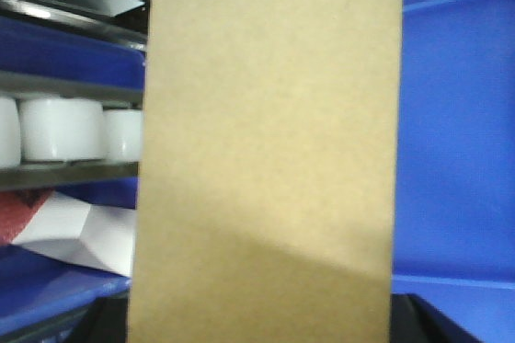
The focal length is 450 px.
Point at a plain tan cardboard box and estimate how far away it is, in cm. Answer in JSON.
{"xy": [259, 312], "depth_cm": 8.3}
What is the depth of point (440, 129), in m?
0.24
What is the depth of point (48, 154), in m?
0.21
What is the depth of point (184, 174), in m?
0.09
